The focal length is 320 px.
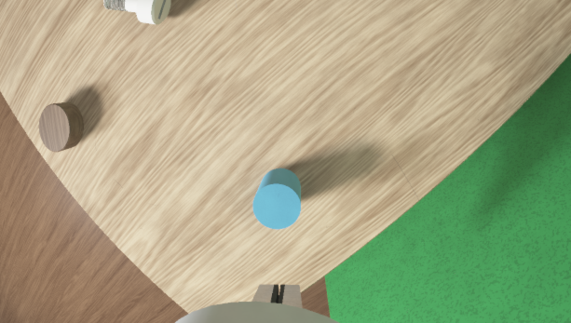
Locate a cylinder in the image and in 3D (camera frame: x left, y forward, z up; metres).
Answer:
(278,199), at (0.005, 0.211, -0.026)

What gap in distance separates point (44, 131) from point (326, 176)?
0.859ft

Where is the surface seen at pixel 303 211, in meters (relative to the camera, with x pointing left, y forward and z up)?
(-0.015, 0.260, -0.042)

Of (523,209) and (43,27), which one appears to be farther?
(523,209)

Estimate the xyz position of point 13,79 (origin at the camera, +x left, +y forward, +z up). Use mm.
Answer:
(296, 245, 93)

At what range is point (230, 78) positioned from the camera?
24.0 cm

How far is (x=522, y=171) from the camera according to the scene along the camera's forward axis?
1.528ft

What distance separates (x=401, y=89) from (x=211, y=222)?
0.194 meters

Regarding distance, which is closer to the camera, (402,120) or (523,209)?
(402,120)

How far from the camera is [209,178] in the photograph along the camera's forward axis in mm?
258

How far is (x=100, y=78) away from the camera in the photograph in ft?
0.798

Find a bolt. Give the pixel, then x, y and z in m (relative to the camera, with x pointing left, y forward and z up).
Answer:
(144, 4), at (0.106, 0.201, 0.118)

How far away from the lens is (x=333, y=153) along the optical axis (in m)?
0.249

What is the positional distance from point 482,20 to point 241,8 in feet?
0.671

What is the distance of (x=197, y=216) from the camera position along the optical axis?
0.871 ft

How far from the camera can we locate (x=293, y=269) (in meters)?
0.272

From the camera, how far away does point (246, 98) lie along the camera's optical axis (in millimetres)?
243

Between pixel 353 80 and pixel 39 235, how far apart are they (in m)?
1.489
